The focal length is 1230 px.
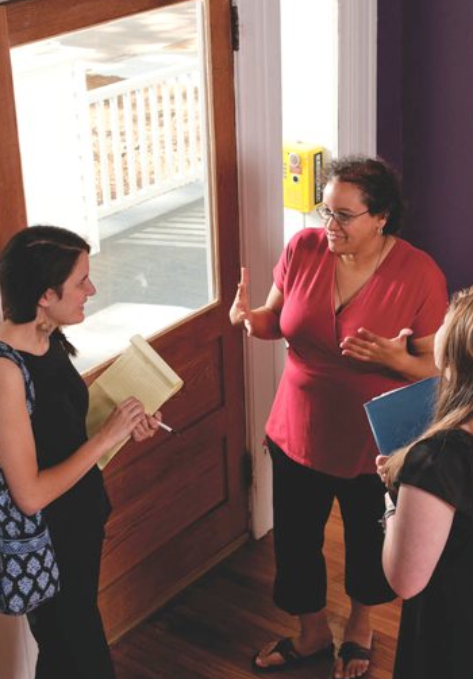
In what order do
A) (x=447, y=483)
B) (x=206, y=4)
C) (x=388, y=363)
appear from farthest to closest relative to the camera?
1. (x=206, y=4)
2. (x=388, y=363)
3. (x=447, y=483)

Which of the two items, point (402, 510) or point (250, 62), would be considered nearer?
point (402, 510)

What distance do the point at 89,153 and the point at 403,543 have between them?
5.19 ft

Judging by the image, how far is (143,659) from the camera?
372 cm

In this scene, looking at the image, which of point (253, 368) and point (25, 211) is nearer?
point (25, 211)

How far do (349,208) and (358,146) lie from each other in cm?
136

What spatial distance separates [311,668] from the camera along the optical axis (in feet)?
12.0

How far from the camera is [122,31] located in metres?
3.37

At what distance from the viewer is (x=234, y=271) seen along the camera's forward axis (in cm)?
394

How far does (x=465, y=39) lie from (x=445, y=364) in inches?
90.8

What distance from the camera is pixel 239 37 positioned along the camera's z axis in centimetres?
370

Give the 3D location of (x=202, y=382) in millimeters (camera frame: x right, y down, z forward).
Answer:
(-109, 136, 3909)

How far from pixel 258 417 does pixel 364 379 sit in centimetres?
101

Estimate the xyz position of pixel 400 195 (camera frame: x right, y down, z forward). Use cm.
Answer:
(42, -37, 317)

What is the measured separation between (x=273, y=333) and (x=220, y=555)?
1.09m

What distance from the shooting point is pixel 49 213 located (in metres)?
3.30

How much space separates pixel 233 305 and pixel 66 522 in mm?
1072

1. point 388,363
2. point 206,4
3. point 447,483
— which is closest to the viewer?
point 447,483

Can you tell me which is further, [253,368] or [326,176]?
[253,368]

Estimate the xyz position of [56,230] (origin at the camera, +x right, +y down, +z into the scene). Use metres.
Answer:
(-0.39, -0.23, 2.69)

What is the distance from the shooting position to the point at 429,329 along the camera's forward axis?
317cm

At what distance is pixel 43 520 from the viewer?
8.86 feet

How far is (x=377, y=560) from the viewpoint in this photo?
3471 millimetres
